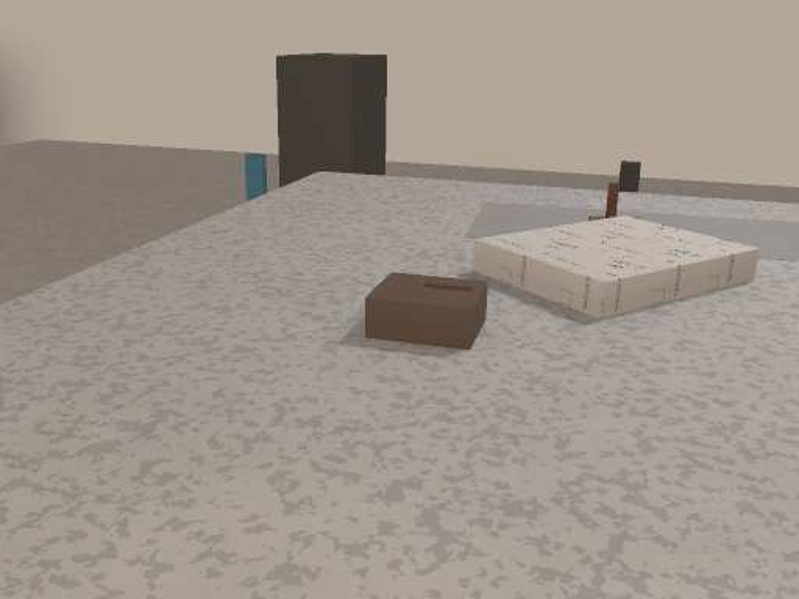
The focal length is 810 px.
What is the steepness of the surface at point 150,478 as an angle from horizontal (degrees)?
0°
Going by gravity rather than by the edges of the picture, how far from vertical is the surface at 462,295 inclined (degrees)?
88°
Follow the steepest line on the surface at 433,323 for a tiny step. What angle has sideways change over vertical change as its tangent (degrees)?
0°
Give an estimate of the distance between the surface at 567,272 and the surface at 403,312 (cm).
16.5 cm
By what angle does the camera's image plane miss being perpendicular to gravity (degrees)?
72°
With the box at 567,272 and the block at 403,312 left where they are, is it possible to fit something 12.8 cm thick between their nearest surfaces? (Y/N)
N
